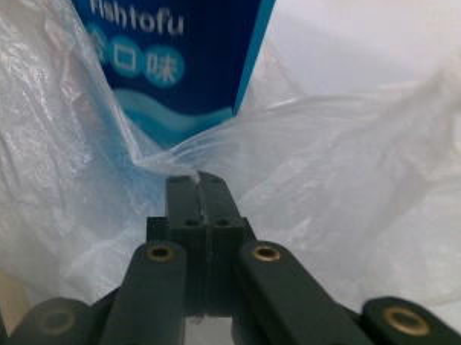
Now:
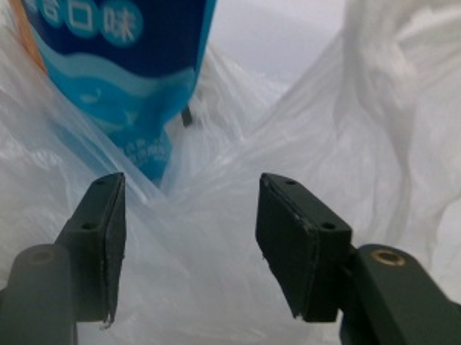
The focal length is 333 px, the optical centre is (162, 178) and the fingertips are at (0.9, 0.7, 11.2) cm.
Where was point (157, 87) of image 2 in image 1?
[195, 124]
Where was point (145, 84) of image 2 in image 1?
[184, 120]
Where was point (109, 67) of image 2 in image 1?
[149, 103]
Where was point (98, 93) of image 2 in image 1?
[138, 124]
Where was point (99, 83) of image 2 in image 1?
[139, 116]
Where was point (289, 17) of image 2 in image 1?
[333, 31]
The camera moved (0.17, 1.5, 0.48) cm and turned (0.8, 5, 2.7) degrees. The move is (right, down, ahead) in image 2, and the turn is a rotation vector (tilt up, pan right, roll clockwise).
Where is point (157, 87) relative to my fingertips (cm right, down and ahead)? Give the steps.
Match in image 1: (195, 124)
Lens distortion: small
Without the rotation = (195, 124) rotated by (-0.8, -5, -2.7) degrees = (163, 128)
Disparity in y = 128 − 87 = 41 px
Pixels from centre = 128 − 178 = -50 px
Depth = (focal length × move down − pixels from centre × move ahead) ÷ disparity = (333 × 1.5 − (-50) × 0.48) ÷ 41 = (499.5 − (-24)) ÷ 41 = 523.5 ÷ 41 = 12.8 cm
Right of the camera = (x − centre x) × depth ÷ focal length = (157 − 162) × 12.8 ÷ 333 = -0.2 cm
Down from the camera = (y − centre y) × depth ÷ focal length = (87 − 178) × 12.8 ÷ 333 = -3.5 cm
From the fingertips = (right, down, depth) − fingertips = (-0.2, -3.5, 12.8) − (0.9, 0.7, 11.2) = (-1.1, -4.2, 1.6) cm
Would the fingertips close on that exact spot? no
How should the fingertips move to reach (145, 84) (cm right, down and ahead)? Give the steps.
Match in image 1: (184, 120)
Lens distortion: small
Without the rotation = (184, 120) rotated by (-0.8, -5, -2.7) degrees = (152, 125)
Disparity in y = 125 − 84 = 41 px
Pixels from centre = 125 − 178 = -53 px
Depth = (focal length × move down − pixels from centre × move ahead) ÷ disparity = (333 × 1.5 − (-53) × 0.48) ÷ 41 = (499.5 − (-25.44)) ÷ 41 = 524.94 ÷ 41 = 12.8 cm
Right of the camera = (x − centre x) × depth ÷ focal length = (145 − 162) × 12.8 ÷ 333 = -0.7 cm
Down from the camera = (y − centre y) × depth ÷ focal length = (84 − 178) × 12.8 ÷ 333 = -3.6 cm
From the fingertips = (right, down, depth) − fingertips = (-0.7, -3.6, 12.8) − (0.9, 0.7, 11.2) = (-1.6, -4.3, 1.6) cm
Would the fingertips close on that exact spot? no
